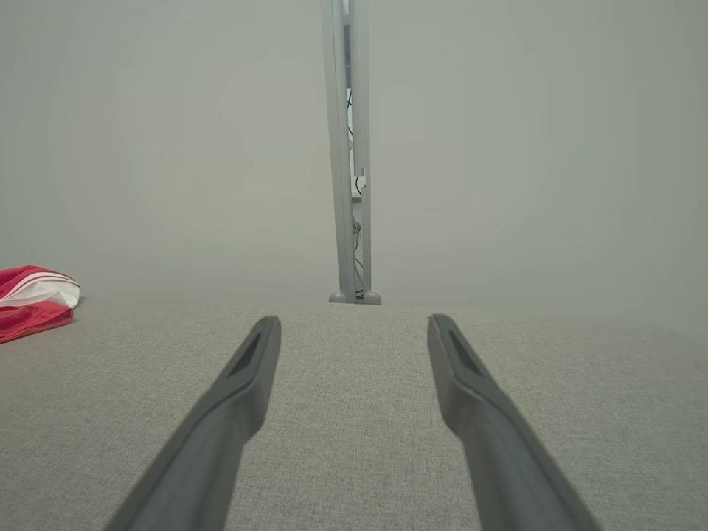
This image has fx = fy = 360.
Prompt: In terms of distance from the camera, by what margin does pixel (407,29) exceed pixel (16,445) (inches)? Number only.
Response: 13.4

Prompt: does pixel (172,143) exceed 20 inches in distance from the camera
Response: yes

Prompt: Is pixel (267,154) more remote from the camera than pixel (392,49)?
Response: yes

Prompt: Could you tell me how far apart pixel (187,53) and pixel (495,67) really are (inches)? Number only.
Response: 21.4

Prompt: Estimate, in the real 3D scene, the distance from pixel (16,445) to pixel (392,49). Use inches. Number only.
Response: 27.1

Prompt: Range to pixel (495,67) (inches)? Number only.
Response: 23.6

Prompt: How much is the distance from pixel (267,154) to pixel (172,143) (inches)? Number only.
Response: 7.8

